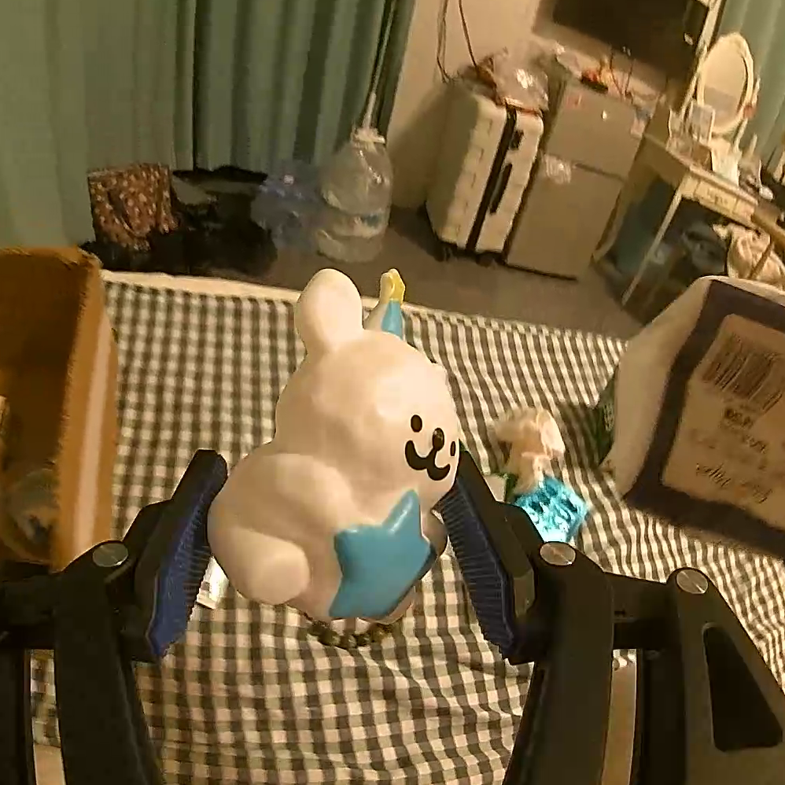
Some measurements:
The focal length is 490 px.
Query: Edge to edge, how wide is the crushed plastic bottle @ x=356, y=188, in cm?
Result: 23.6
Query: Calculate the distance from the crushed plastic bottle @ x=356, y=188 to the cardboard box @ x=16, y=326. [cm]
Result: 129.1
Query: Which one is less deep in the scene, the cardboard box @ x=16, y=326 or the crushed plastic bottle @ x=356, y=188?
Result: cardboard box
